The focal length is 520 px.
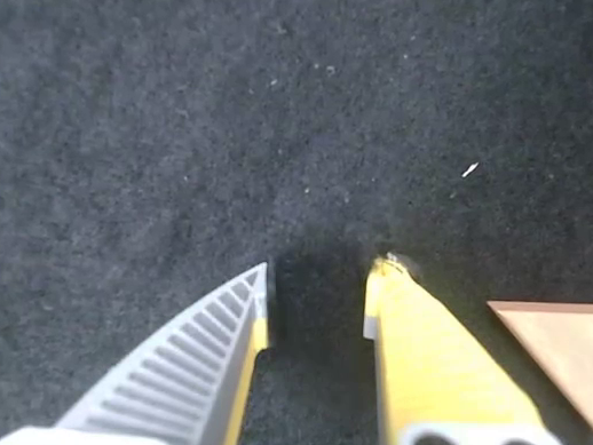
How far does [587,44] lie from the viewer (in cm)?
11.7

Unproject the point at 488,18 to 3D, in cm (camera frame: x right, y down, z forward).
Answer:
(4.3, -4.5, 11.4)

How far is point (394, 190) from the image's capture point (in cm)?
12.2

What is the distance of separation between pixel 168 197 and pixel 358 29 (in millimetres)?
57

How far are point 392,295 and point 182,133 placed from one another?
5.8 cm

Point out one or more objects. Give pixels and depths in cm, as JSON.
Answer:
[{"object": "plain wooden triangle", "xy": [570, 351], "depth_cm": 12.8}, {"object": "black cloth", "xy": [291, 71], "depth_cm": 11.5}]

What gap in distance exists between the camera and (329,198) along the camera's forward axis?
0.399ft

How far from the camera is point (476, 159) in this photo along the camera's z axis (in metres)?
0.121

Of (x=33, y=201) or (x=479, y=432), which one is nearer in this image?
(x=479, y=432)

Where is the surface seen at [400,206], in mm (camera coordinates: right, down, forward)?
(25, -4, 123)

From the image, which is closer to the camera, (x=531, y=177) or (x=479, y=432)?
(x=479, y=432)

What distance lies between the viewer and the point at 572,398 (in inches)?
5.19

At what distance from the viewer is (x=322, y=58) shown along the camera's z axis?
0.376 ft

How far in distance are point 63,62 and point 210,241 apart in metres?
0.051

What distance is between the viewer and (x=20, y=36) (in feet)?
0.362

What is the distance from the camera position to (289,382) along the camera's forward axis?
0.433 ft

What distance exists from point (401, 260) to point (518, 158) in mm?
36
